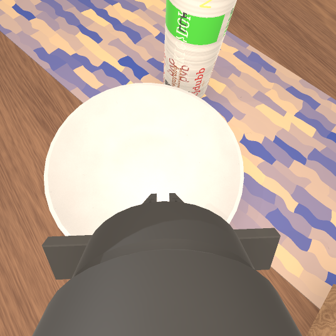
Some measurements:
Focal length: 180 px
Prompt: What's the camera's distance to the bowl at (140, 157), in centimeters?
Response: 19.0 cm.

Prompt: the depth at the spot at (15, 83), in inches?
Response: 8.6 in.

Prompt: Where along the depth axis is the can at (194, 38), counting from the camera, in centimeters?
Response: 14.4 cm.

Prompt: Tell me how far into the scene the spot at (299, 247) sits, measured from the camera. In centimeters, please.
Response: 17.2 cm.

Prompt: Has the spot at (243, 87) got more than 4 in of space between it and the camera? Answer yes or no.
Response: Yes.

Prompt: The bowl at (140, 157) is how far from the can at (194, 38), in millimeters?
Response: 112 mm.

